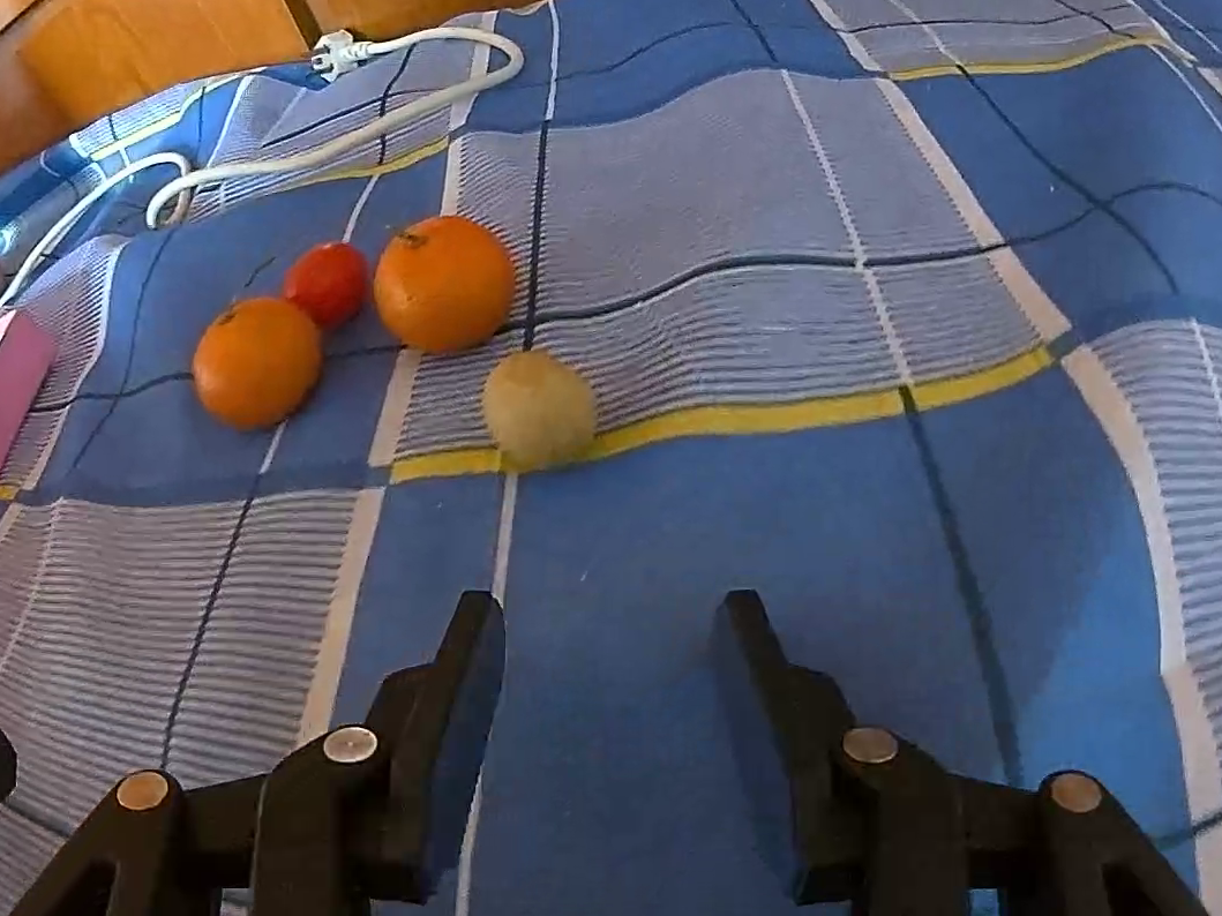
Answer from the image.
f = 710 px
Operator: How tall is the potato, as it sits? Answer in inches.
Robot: 0.7 inches
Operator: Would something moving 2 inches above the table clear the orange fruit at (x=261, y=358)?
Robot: yes
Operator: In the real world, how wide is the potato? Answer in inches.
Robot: 1.0 inches
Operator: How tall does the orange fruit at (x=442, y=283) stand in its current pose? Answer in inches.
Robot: 1.2 inches
